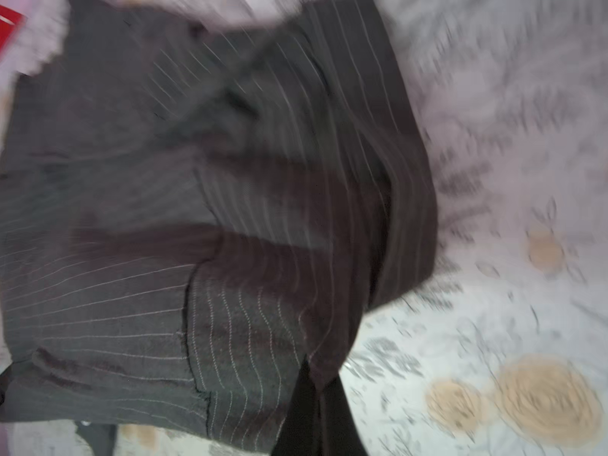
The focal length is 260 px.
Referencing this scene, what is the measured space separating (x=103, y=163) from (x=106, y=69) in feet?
0.29

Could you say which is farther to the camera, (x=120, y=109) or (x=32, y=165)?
(x=32, y=165)

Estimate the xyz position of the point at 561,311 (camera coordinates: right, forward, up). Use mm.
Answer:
(118, 110, -36)

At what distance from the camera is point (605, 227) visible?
0.332 feet

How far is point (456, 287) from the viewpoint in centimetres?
13.2

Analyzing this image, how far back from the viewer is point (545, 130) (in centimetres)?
10.9

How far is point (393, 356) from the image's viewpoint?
0.495 feet

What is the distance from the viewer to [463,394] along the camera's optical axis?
13.3 cm

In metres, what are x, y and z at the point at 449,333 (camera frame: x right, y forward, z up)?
(0.079, 0.135, -0.053)

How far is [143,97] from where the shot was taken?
0.771 ft

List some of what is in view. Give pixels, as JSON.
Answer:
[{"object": "cloth", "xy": [195, 236]}]

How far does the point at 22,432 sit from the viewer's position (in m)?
0.50

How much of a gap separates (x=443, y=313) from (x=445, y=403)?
0.155ft

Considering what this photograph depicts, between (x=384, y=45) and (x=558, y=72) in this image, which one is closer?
(x=558, y=72)

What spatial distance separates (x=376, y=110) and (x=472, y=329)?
121 millimetres

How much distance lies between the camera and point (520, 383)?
0.12 m

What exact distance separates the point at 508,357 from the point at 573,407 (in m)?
0.03

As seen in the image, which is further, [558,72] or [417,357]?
[417,357]
